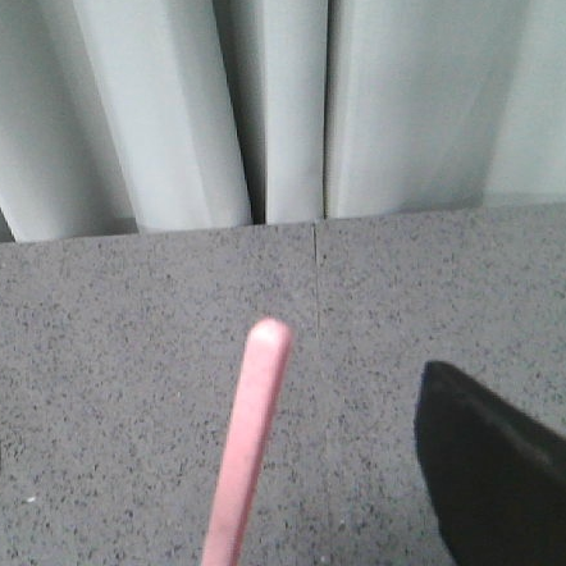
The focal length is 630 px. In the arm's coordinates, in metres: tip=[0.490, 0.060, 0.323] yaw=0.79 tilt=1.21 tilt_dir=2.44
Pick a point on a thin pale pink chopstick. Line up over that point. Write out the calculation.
Thin pale pink chopstick: at (266, 342)
Where the gripper would land: (227, 440)
Error right in the image ≈ 0.011 m
Error up in the image ≈ 0.007 m
Image right, in the arm's axes = (cos(yaw), sin(yaw)) = (cos(0.79), sin(0.79)) = (0.704, 0.710)
Image up, in the arm's axes = (-sin(yaw), cos(yaw)) = (-0.710, 0.704)
Move = error right * image right + error up * image up = 0.011 * (0.704, 0.710) + 0.007 * (-0.710, 0.704) = (0.003, 0.013) m
Goal = tip + move = (0.490, 0.060) + (0.003, 0.013) = (0.493, 0.073) m
Length of the move = sqrt(0.003^2 + 0.013^2) = 0.013 m
Already lined up (within 0.02 m)? 0.013 < 0.02, so yes
